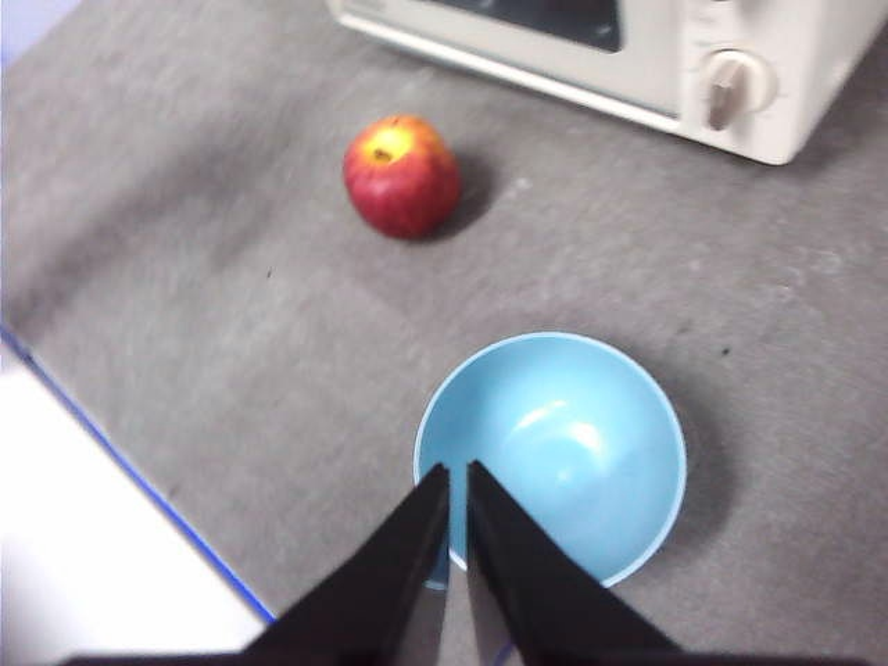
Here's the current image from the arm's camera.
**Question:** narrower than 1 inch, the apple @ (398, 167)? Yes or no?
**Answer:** No.

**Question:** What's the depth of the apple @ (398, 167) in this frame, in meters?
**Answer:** 0.374

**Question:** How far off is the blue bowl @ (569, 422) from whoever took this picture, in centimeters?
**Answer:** 32.9

